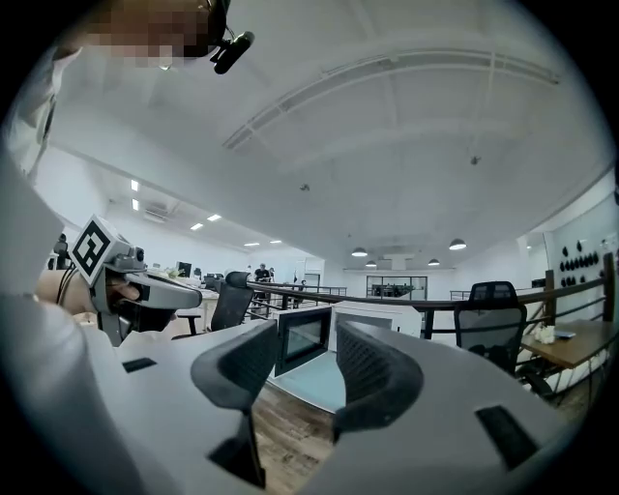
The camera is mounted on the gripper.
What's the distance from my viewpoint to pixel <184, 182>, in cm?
184.2 cm.

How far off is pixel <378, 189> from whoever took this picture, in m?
3.371 m.

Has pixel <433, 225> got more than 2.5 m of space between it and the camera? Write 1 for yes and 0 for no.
1

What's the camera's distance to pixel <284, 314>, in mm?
465 mm.

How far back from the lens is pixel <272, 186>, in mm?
3212 mm.

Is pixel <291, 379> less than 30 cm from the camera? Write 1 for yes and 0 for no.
0

